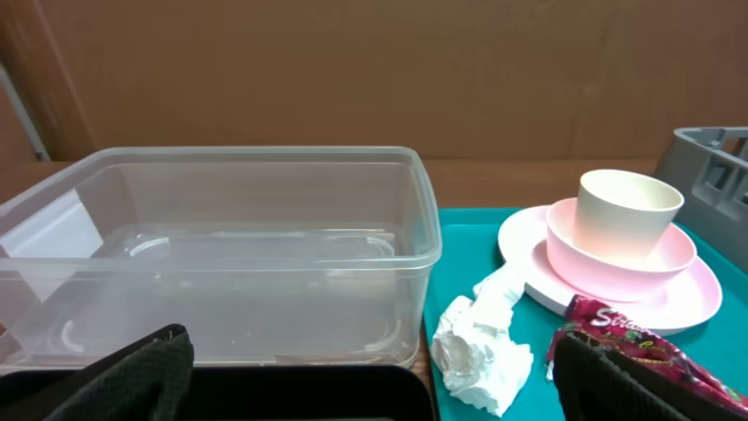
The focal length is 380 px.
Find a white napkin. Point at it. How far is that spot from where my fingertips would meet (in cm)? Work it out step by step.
Where the fingertips would meet: at (371, 345), depth: about 9.5 cm
White napkin: at (484, 363), depth: about 22.1 cm
Ahead = object depth - fingertip depth = 22.1 - 9.5 = 12.6 cm
Right of the fingertips: about 6.5 cm
Down from the fingertips: about 5.5 cm
Distance = sqrt(ahead^2 + right^2 + down^2) = sqrt(12.6^2 + 6.5^2 + 5.5^2) = 15.2 cm
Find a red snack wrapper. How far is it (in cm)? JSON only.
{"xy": [593, 319], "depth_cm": 25.3}
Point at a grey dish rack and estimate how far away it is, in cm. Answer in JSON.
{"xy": [703, 167], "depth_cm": 39.4}
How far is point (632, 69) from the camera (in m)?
0.55
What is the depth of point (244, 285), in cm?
23.4
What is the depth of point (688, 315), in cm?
29.7
